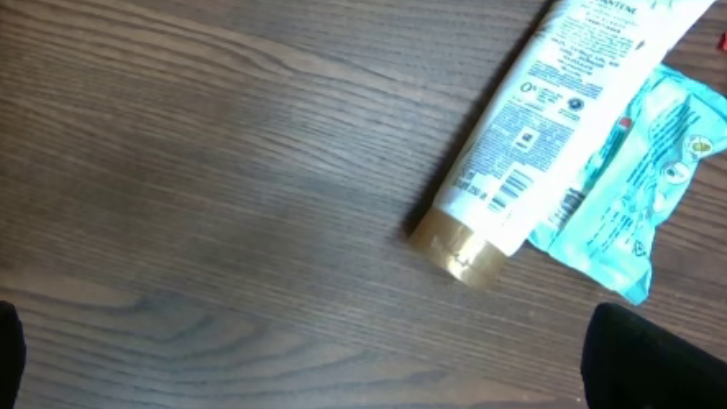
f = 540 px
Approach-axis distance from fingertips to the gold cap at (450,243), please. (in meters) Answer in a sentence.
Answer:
Along the tool axis, the gold cap at (450,243) sits beyond the tool tip by 0.154 m.
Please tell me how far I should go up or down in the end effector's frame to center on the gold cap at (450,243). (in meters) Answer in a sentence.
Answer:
The gripper's vertical error to the gold cap at (450,243), expressed in its own frame, is 0.095 m down.
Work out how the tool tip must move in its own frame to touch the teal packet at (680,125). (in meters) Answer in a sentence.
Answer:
The hand-frame displacement from the fingertips to the teal packet at (680,125) is 0.206 m right, 0.042 m down and 0.187 m forward.
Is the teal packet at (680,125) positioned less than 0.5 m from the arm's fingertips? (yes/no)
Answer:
Yes.
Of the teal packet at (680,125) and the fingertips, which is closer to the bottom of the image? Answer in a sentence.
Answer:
The fingertips are closer to the bottom edge than the teal packet at (680,125).
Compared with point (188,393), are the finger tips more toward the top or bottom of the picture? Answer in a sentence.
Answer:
The finger tips are closer to the top edge than point (188,393).
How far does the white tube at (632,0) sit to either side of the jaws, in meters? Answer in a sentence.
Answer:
To be in line with the white tube at (632,0), the fingertips should slide 0.185 m right.
